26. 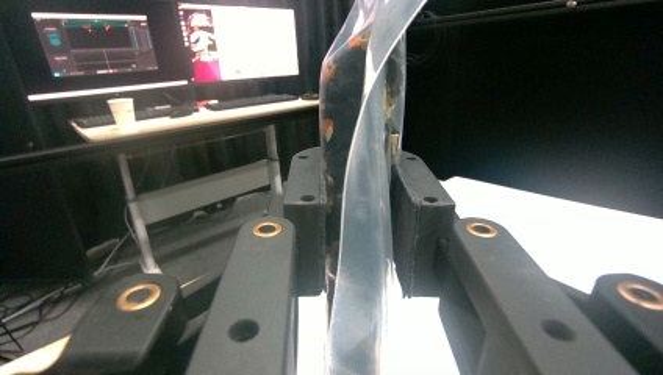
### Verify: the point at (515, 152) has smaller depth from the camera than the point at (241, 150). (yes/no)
Yes.

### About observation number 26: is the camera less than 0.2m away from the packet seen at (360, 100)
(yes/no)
Yes.

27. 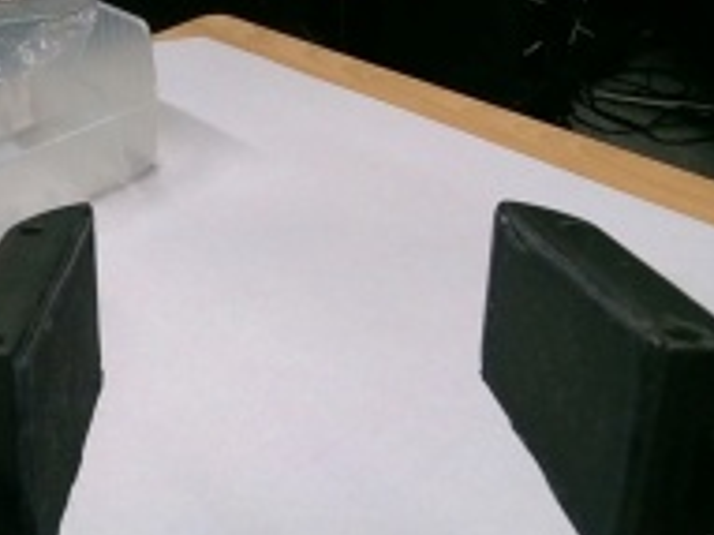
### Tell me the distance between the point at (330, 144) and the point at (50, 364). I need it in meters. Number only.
0.5

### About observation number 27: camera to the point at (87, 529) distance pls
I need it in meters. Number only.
0.3

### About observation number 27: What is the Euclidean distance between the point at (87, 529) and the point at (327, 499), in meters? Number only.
0.1

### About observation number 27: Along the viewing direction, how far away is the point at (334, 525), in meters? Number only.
0.3

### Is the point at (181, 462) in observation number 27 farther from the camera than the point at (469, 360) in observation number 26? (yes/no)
Yes.

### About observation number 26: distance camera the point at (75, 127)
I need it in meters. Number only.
1.2

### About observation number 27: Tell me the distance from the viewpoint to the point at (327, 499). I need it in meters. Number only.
0.3

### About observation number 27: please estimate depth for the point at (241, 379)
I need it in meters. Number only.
0.4

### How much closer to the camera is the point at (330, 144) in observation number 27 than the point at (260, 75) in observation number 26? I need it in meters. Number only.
1.2

